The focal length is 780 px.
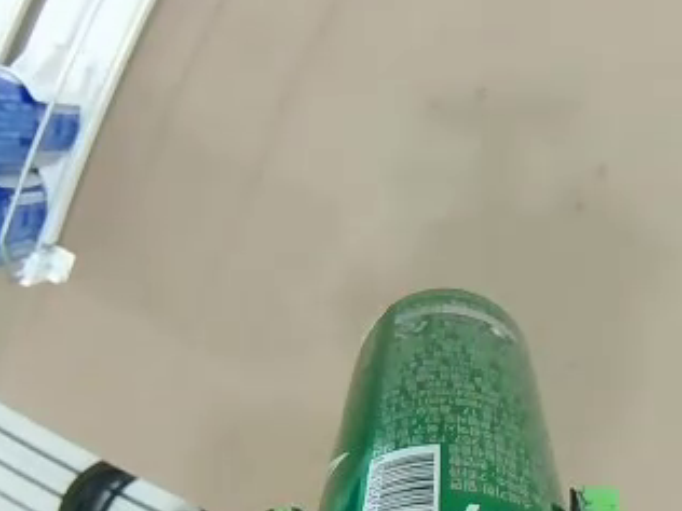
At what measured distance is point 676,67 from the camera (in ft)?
1.306

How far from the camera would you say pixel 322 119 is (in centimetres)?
42.6

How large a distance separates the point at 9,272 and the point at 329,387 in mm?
212

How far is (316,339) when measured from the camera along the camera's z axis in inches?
17.39

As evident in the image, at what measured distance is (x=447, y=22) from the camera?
412mm

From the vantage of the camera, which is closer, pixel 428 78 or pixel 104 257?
pixel 428 78

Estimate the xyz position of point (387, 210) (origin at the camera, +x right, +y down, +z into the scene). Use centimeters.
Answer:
(2.5, -2.5, 42.8)

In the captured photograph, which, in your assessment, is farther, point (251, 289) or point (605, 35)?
point (251, 289)

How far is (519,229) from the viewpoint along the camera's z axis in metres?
0.420

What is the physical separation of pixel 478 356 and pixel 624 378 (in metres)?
0.285

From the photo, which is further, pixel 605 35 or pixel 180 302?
pixel 180 302

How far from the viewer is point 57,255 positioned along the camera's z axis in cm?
44.7

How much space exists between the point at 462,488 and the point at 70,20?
398 mm

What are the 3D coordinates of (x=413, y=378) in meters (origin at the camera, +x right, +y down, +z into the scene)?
(0.015, 0.025, 0.161)

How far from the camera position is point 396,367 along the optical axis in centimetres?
17.0

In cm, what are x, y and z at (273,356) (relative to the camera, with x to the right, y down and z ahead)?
(-4.0, 5.7, 44.6)

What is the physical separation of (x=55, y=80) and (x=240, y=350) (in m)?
0.188

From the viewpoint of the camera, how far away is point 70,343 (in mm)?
463

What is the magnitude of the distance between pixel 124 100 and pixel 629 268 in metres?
0.302

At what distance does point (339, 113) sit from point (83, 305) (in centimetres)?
19.0

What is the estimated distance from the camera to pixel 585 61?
1.326 ft
